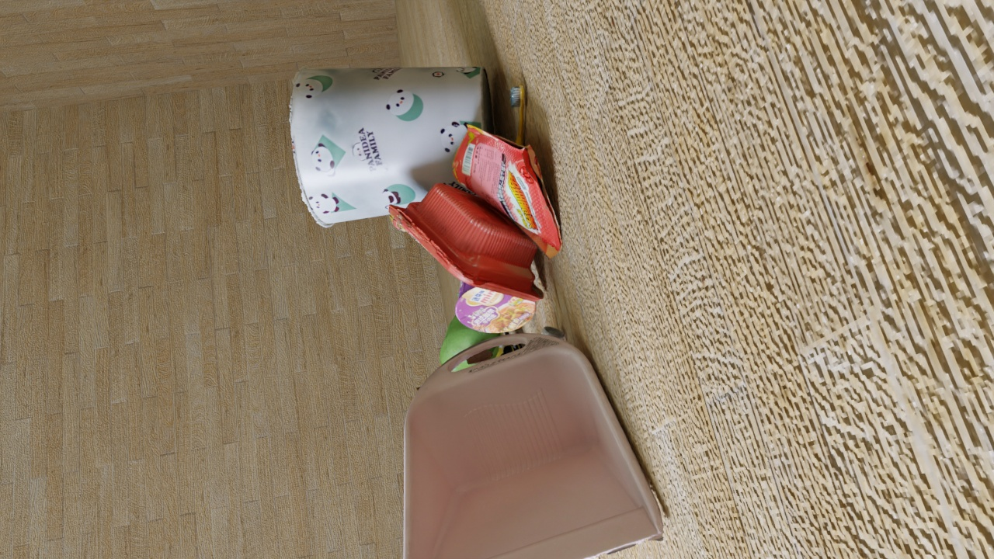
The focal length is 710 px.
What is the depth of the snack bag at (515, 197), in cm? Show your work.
Edges: (455, 155), (561, 244)
Physical size: about 16.3 cm
Size in pixels = sqrt((561 - 455)^2 + (244 - 155)^2) = 138 px
Depth = focal length * physical size / size in pixels = 710 * 16.3 / 138 = 83.9 cm
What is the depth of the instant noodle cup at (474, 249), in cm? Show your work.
Edges: (421, 200), (542, 297)
Physical size: about 19.4 cm
Size in pixels = sqrt((542 - 421)^2 + (297 - 200)^2) = 155 px
Depth = focal length * physical size / size in pixels = 710 * 19.4 / 155 = 88.9 cm
